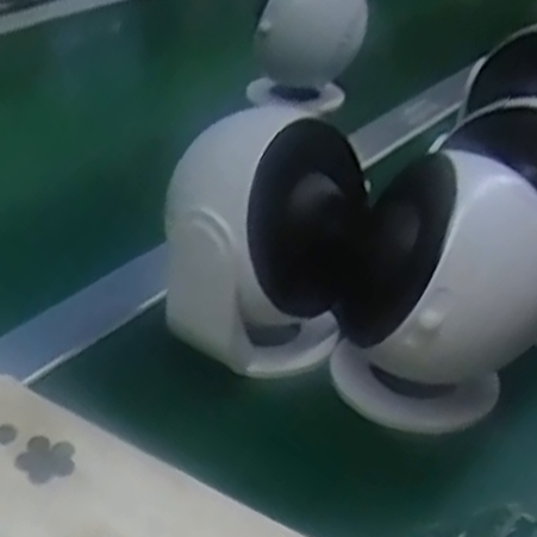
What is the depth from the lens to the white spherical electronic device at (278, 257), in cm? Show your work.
Opposite edges: (266, 105), (266, 377)
Real span across the view ≈ 13.7 cm
Span in the image = 377 - 105 = 272 px
Focal length ≈ 910 px
Depth = focal length × real span / span in the image = 910 × 13.7 / 272 = 45.8 cm
